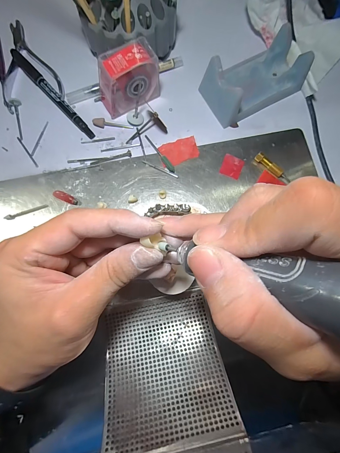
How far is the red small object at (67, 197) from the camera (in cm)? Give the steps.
Edge pixels: (53, 192), (81, 204)
Actual size across the view ≈ 3.2 cm
Size in pixels = √((81 - 53)² + (204 - 192)²) = 30 px
Focal length ≈ 230 px
Distance = focal length · actual size / size in pixels = 230 · 3.2 / 30 = 24.5 cm
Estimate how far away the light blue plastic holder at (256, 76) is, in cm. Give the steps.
Edge pixels: (208, 106), (312, 51)
Actual size across the view ≈ 12.9 cm
Size in pixels = √((312 - 208)² + (106 - 51)²) = 118 px
Distance = focal length · actual size / size in pixels = 230 · 12.9 / 118 = 25.1 cm
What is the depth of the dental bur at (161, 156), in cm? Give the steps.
Edge pixels: (145, 134), (174, 173)
Actual size across the view ≈ 5.3 cm
Size in pixels = √((174 - 145)² + (173 - 134)²) = 49 px
Distance = focal length · actual size / size in pixels = 230 · 5.3 / 49 = 24.9 cm
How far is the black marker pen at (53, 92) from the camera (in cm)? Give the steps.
Edge pixels: (10, 51), (95, 137)
Actual size across the view ≈ 13.8 cm
Size in pixels = √((95 - 10)² + (137 - 51)²) = 121 px
Distance = focal length · actual size / size in pixels = 230 · 13.8 / 121 = 26.2 cm
